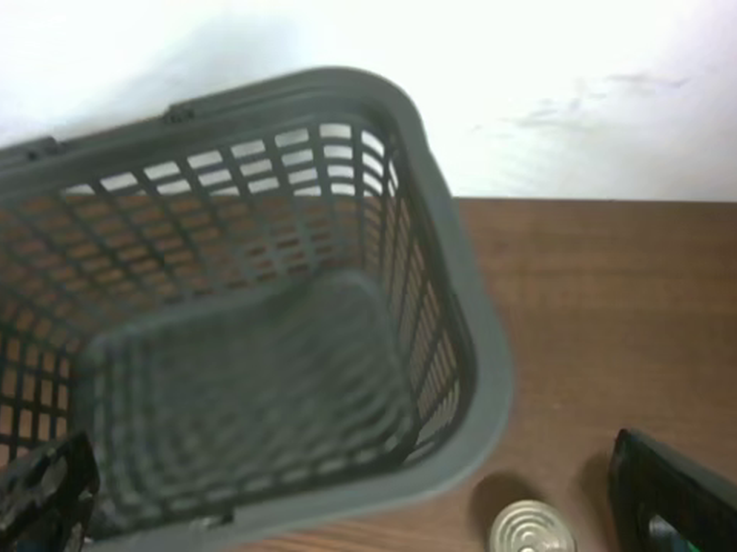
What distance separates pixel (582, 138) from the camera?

The range from the camera to pixel (582, 138) is 0.538 m.

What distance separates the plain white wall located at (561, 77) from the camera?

The range from the camera to the plain white wall located at (561, 77) is 0.467 m.

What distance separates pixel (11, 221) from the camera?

The range from the camera to pixel (11, 221) is 0.403 m.

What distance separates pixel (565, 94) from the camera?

The range from the camera to pixel (565, 94) is 0.485 m.

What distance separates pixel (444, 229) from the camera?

The range from the camera to pixel (444, 229) is 0.303 m.

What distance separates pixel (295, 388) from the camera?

The range from the camera to pixel (295, 388) is 0.523 m.

